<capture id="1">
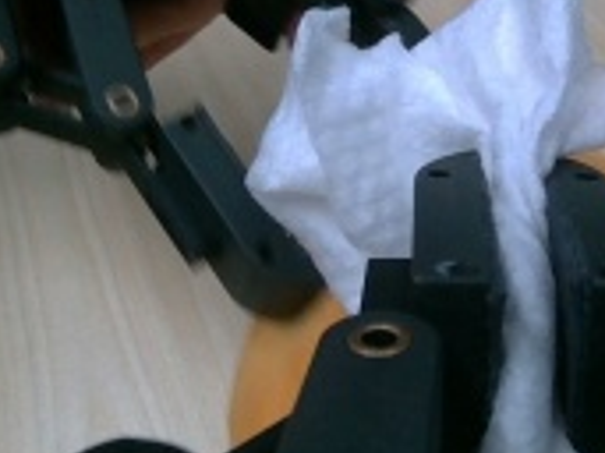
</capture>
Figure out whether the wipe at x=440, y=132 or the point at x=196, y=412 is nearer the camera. The wipe at x=440, y=132 is closest.
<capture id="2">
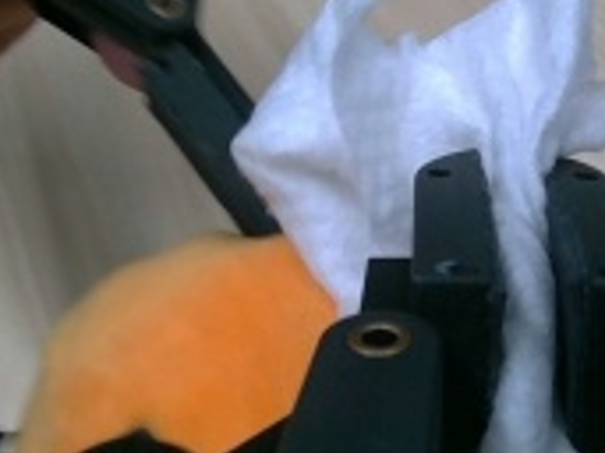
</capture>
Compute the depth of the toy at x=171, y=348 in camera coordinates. Depth: 10.2 cm.
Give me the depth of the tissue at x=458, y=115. The tissue at x=458, y=115 sits about 10.5 cm away.
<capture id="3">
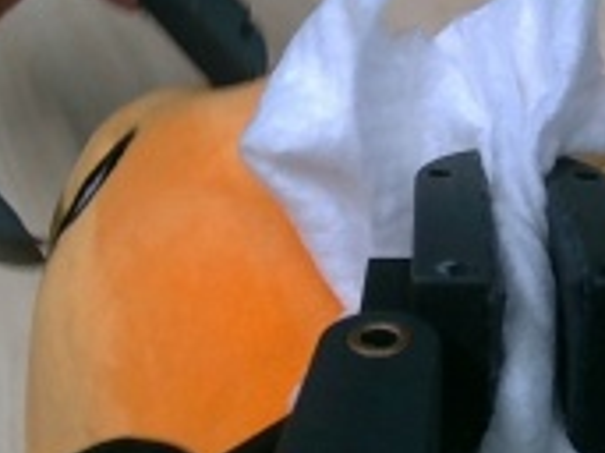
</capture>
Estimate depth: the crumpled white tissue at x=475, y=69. About 11.3 cm.
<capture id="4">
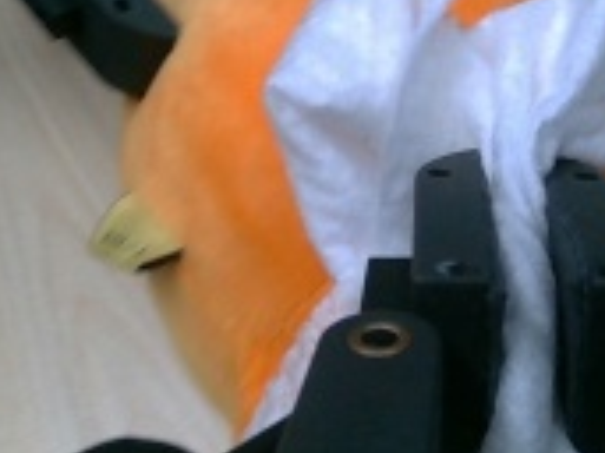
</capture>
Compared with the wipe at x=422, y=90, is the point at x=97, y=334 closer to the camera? No
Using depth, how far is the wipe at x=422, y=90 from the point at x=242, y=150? I get 3.0 cm.
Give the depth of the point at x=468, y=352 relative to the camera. Its depth is about 7.5 cm.
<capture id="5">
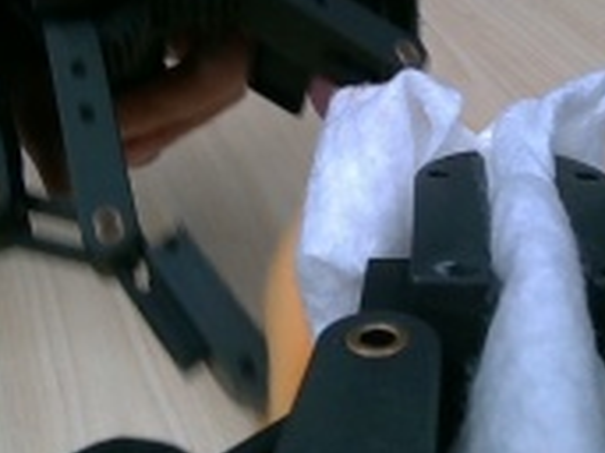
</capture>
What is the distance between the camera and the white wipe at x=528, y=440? Looks like 6.2 cm.
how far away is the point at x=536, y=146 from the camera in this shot About 11.2 cm from the camera.
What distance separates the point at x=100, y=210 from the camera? About 14.7 cm from the camera.
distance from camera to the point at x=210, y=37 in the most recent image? About 20.5 cm from the camera.
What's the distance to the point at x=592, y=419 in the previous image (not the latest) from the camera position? Roughly 7.6 cm.
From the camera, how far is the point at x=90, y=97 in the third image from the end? 31.2 cm.
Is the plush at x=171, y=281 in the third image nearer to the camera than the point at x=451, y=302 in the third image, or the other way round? The point at x=451, y=302 in the third image sits closer.
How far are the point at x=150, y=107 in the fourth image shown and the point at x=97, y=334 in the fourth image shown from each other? The distance is about 10.5 cm.
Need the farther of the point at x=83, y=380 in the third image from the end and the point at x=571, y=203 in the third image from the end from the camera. The point at x=83, y=380 in the third image from the end is more distant.
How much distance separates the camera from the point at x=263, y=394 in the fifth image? Roughly 14.0 cm.
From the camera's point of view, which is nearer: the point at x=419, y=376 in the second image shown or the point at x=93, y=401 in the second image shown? Going with the point at x=419, y=376 in the second image shown.
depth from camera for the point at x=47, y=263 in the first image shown Maybe 27.9 cm.
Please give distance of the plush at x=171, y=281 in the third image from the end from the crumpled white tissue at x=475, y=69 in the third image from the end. Roughly 5.3 cm in a straight line.
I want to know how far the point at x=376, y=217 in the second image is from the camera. Roughly 9.9 cm.
